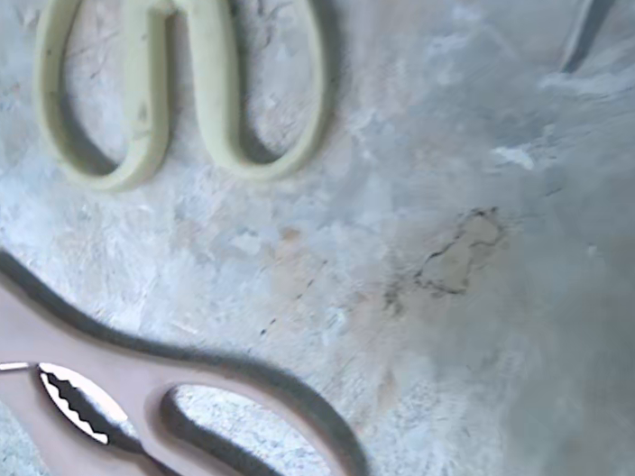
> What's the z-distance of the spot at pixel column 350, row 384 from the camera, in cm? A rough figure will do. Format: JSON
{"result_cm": 18}
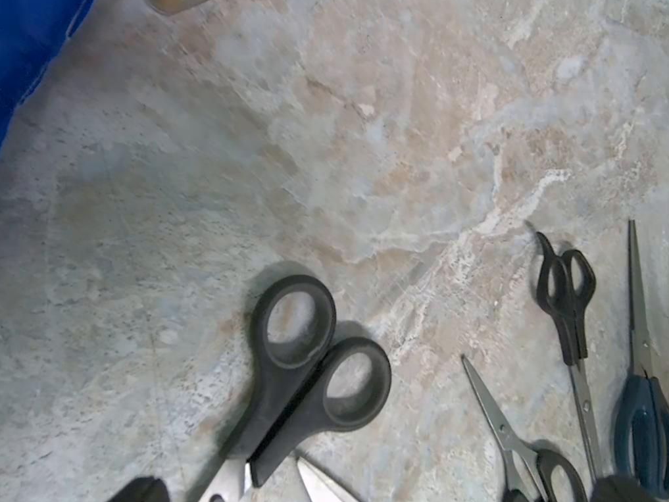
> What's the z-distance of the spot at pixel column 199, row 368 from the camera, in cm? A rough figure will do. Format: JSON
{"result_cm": 16}
